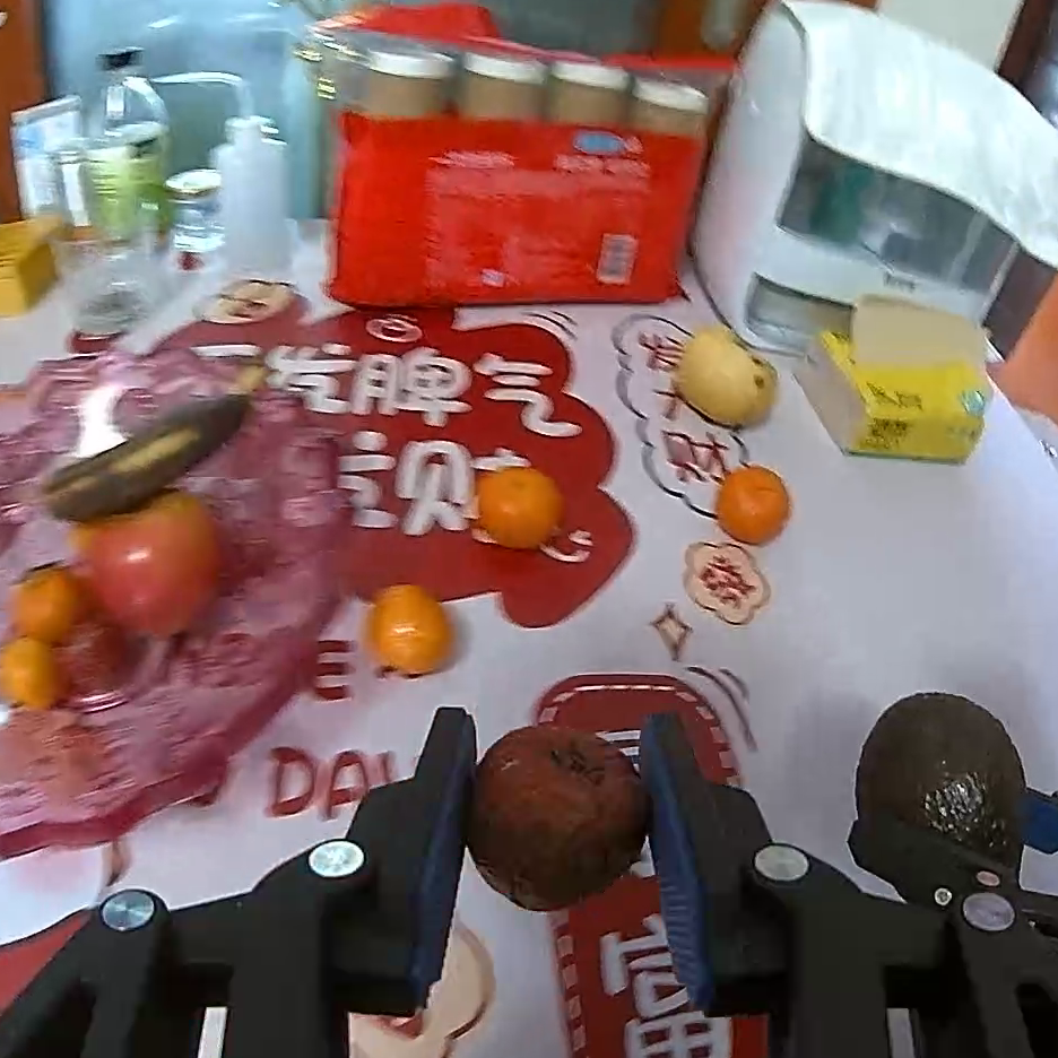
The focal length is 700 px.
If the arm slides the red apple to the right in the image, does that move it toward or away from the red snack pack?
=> toward
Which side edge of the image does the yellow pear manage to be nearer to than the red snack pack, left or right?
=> right
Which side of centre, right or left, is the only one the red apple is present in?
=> left
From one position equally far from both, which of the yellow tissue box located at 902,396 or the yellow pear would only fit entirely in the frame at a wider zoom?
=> the yellow tissue box
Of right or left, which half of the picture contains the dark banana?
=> left
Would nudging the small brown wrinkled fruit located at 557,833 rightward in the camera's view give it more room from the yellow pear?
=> no
